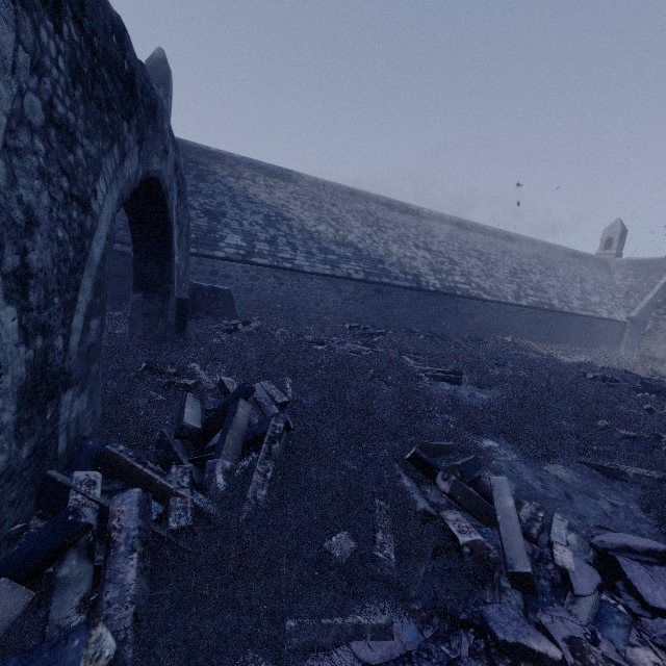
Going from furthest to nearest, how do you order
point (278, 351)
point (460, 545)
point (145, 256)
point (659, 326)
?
point (659, 326) > point (278, 351) > point (145, 256) > point (460, 545)

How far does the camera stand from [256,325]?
1251 cm

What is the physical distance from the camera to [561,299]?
81.0ft

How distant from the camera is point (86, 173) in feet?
9.30

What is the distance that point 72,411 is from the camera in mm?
3049

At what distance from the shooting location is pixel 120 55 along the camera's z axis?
324 cm

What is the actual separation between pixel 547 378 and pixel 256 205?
15325 mm

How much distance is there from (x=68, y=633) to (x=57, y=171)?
9.23 feet

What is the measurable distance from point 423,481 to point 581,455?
3616mm

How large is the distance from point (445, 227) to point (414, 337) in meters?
13.3

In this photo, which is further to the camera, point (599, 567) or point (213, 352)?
point (213, 352)

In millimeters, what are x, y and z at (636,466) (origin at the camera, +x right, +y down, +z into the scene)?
(4797, 2114, 5266)

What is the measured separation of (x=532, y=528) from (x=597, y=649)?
1.38 meters

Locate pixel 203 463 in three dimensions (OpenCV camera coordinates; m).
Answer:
(-1.45, 1.46, 3.72)

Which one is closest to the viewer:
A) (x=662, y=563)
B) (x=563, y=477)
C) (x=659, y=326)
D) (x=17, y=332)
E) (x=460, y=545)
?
(x=17, y=332)

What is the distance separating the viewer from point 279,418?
4.23 metres

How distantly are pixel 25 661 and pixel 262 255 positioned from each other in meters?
15.0

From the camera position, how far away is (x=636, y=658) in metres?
2.35

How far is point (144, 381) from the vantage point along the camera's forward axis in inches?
214

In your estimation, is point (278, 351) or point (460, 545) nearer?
point (460, 545)

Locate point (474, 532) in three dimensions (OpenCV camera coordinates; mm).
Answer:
(1166, 1648, 2754)

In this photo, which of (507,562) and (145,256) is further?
(145,256)

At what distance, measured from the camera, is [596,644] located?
232cm
